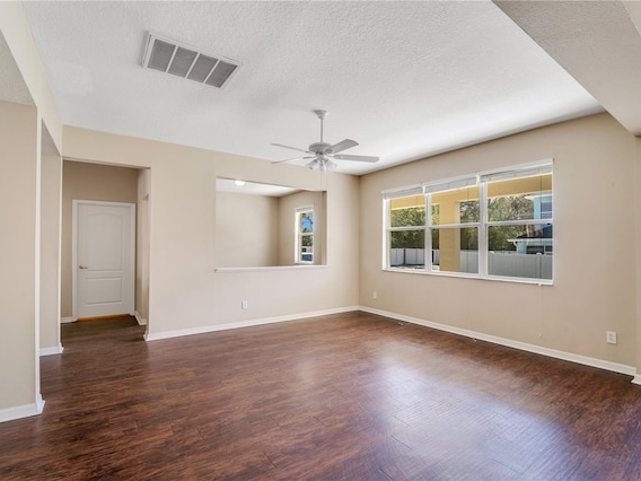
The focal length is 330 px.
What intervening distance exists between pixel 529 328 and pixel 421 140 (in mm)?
2795

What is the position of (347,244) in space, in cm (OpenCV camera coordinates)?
(53, 8, 651)

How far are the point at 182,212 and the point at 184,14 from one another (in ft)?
10.2

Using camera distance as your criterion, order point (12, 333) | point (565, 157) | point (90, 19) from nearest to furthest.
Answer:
point (90, 19) → point (12, 333) → point (565, 157)

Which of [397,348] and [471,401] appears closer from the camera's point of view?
[471,401]

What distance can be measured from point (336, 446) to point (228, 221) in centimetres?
678

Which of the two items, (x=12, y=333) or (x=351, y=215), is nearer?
(x=12, y=333)

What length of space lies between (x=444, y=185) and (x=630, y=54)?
3307 millimetres

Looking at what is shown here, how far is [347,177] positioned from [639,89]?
4.58 metres

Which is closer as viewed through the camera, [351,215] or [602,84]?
[602,84]

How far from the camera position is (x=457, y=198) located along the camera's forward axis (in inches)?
198

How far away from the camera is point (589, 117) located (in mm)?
3596

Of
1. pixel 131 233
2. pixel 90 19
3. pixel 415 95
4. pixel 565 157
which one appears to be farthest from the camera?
pixel 131 233

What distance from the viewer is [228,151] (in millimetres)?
5076

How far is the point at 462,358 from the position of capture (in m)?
3.80

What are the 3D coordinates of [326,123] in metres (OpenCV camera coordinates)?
(0.07, -1.38, 3.84)

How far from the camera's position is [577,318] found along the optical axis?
145 inches

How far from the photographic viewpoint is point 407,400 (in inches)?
110

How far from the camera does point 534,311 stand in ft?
13.2

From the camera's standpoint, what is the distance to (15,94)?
236 centimetres

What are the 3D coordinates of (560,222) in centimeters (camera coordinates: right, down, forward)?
(284, -21, 384)

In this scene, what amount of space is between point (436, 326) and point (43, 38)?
5498mm

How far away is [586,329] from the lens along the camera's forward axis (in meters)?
3.61
